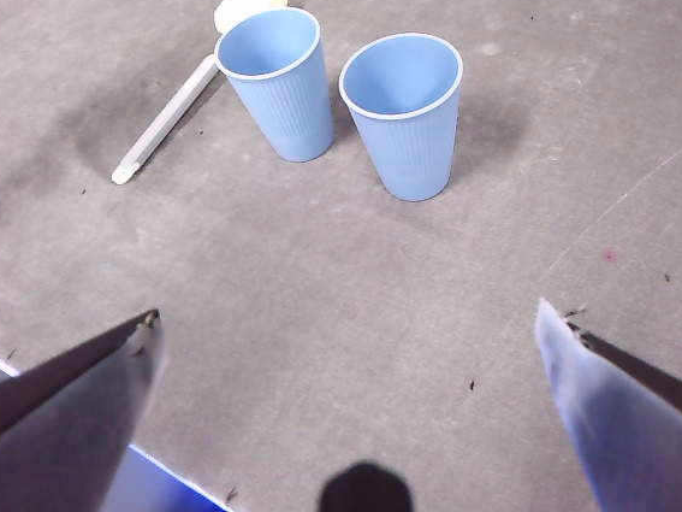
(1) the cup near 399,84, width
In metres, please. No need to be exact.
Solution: 0.07 metres
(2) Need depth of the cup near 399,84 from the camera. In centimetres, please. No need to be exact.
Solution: 41 centimetres
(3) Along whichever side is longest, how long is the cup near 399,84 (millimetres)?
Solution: 116 millimetres
